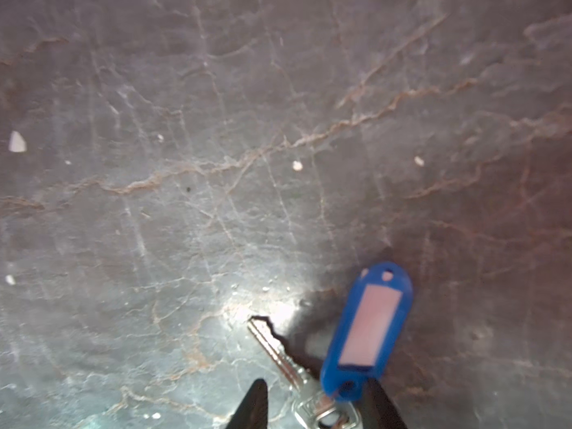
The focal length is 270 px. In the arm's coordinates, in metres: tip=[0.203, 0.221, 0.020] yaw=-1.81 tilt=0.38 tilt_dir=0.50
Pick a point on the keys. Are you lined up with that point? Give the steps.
Keys: at (370, 330)
Where the gripper would land: (317, 384)
Error right in the picture ≈ 0.018 m
Error up in the picture ≈ 0.022 m
Picture right, in the arm's axes = (cos(yaw), sin(yaw)) = (cos(-1.81), sin(-1.81)) = (-0.237, -0.972)
Picture up, in the arm's axes = (-sin(yaw), cos(yaw)) = (0.972, -0.237)
Move = error right · picture right + error up · picture up = 0.018 · (-0.237, -0.972) + 0.022 · (0.972, -0.237) = (0.017, -0.023) m
Target = tip + move = (0.203, 0.221) + (0.017, -0.023) = (0.220, 0.198) m
Length of the move = √(0.017² + (-0.023)²) = 0.029 m
Lined up (within 0.02 m)? 0.029 ≥ 0.02, so no
